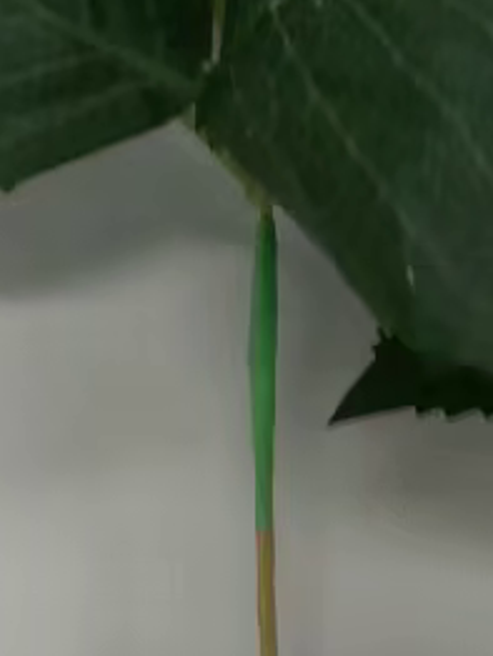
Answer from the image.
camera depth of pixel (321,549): 17.7 centimetres
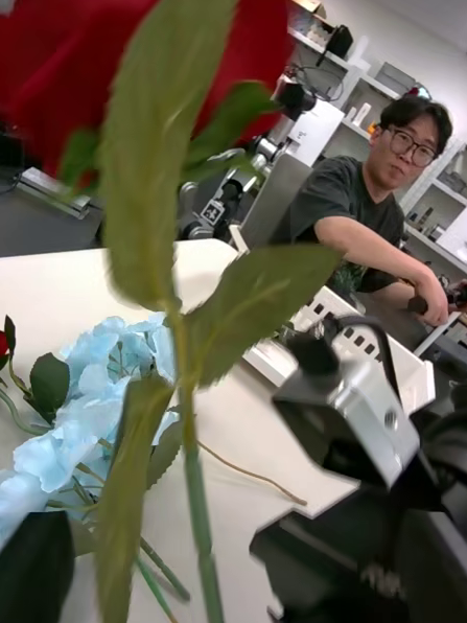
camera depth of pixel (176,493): 38.8 centimetres
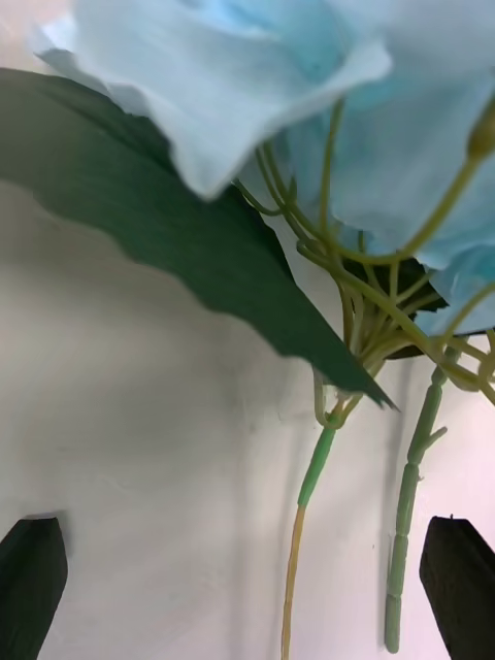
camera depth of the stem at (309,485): 14.4 centimetres
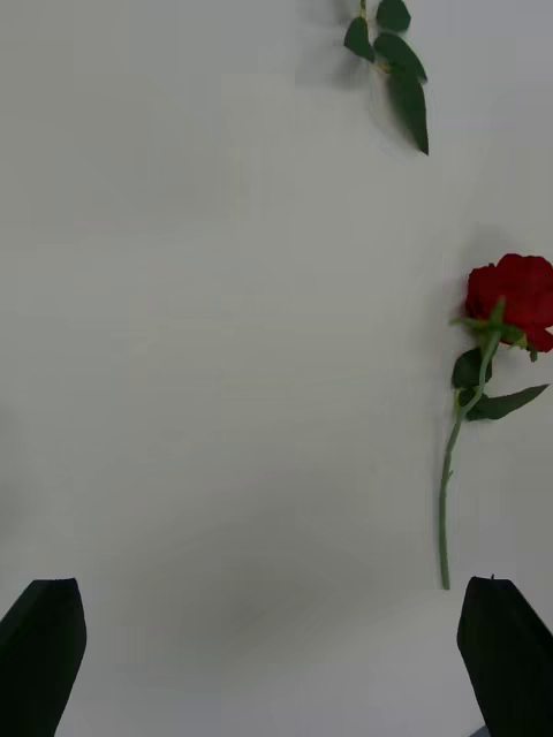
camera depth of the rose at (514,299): 36.8 centimetres
